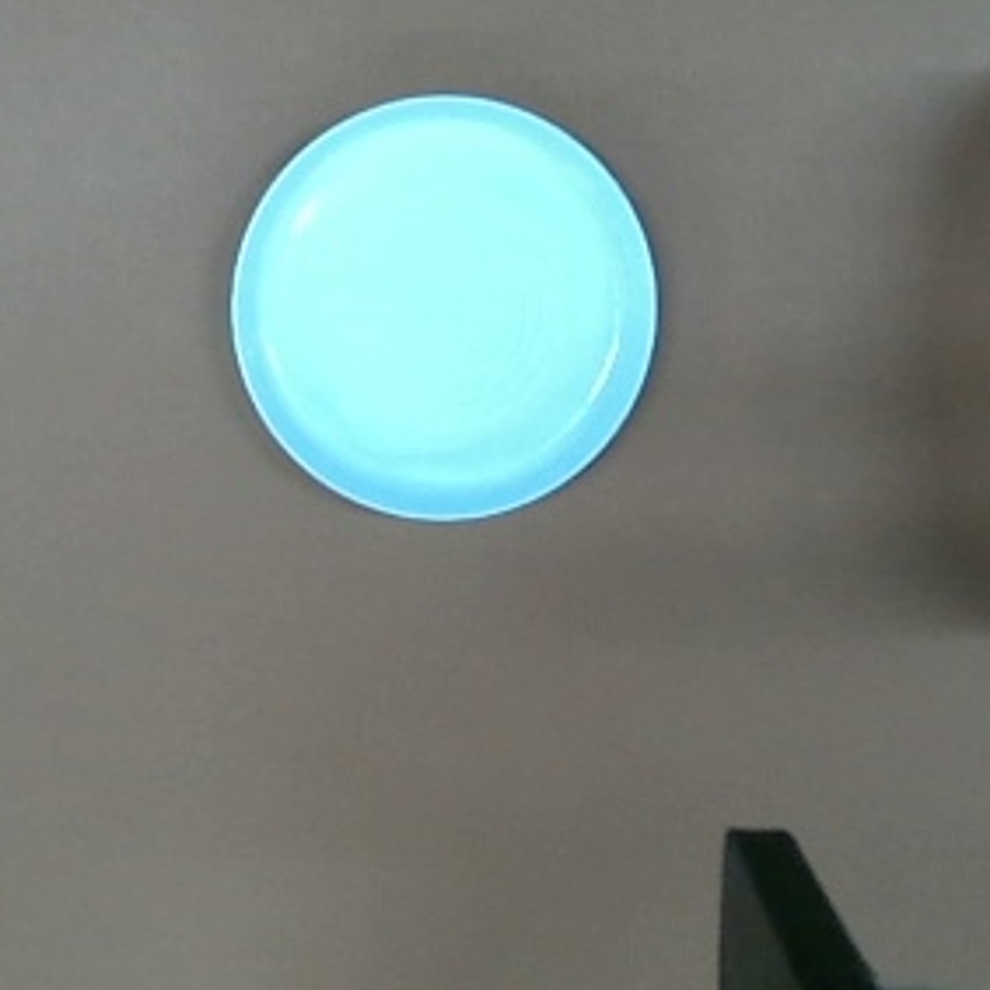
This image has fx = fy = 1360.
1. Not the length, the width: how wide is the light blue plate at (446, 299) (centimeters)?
18.4 centimeters
